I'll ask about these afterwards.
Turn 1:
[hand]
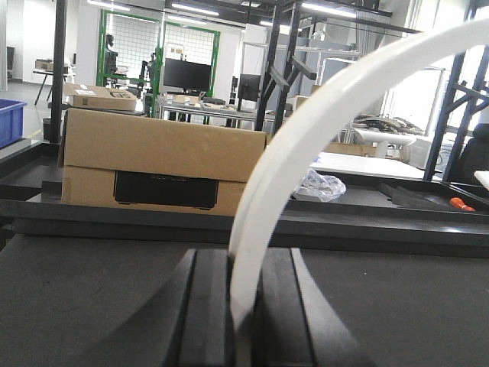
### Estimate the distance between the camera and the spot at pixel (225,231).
Around 0.916 metres.

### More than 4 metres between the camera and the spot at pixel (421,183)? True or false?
False.

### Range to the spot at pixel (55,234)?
Somewhere near 0.836 metres.

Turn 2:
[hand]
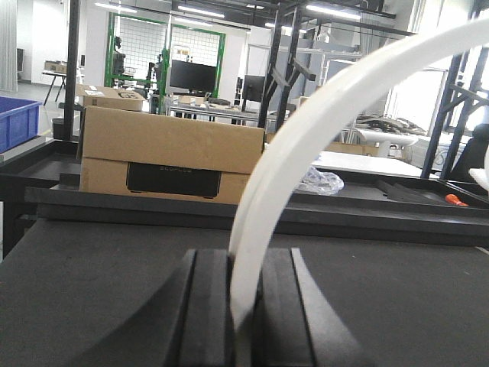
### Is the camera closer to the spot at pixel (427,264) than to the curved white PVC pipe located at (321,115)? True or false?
False.

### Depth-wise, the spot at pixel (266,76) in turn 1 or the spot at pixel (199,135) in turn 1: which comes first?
The spot at pixel (199,135) in turn 1 is nearer the lens.

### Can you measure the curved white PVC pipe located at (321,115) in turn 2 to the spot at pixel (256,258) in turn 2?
Close to 0.036 metres.

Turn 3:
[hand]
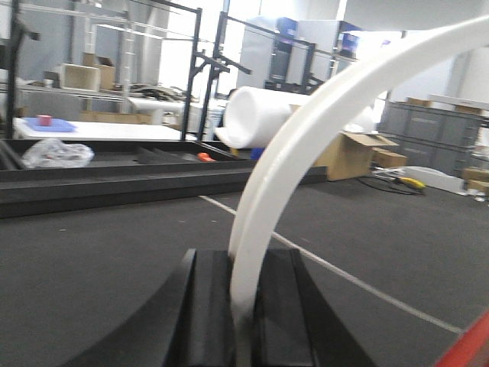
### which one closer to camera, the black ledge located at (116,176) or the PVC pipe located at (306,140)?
Should be the PVC pipe.

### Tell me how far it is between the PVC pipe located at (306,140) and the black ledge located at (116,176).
roughly 1.006 metres

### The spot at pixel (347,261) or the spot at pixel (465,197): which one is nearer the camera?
The spot at pixel (347,261), by the look of it.

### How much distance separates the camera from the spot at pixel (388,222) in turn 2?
Roughly 1.082 metres from the viewpoint.

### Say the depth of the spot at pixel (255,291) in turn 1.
It's about 0.087 metres away.

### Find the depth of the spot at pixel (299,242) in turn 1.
The depth is 0.964 metres.

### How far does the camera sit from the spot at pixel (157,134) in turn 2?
The depth is 0.932 metres.

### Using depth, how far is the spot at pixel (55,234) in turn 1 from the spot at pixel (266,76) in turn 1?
roughly 1.209 metres

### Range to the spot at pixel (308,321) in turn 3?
Roughly 0.085 metres.

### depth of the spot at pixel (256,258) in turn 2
Depth: 0.088 metres.

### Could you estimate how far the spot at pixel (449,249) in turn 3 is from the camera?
The spot at pixel (449,249) in turn 3 sits about 1.198 metres away.

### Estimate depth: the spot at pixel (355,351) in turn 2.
Around 0.068 metres.

